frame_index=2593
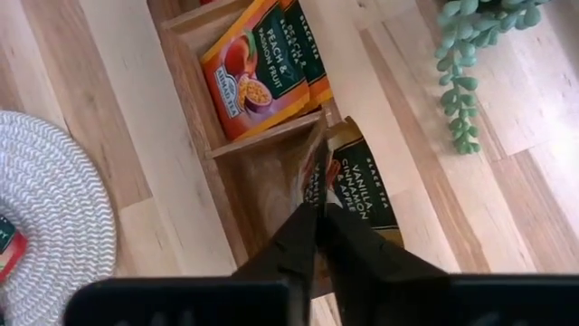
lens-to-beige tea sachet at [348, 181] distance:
12.5 cm
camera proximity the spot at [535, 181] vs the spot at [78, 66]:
the spot at [535, 181]
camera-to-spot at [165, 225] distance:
20.8 cm
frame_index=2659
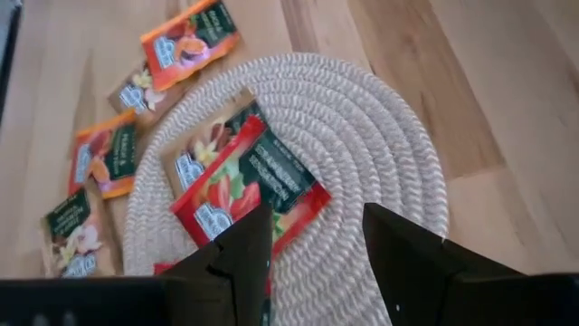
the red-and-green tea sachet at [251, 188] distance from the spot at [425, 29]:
13.6 cm
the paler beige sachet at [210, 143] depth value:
18.2 cm
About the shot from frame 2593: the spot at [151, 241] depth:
20.8 cm
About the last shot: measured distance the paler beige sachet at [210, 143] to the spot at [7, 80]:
31.0 cm
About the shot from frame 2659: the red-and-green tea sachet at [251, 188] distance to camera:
15.9 cm
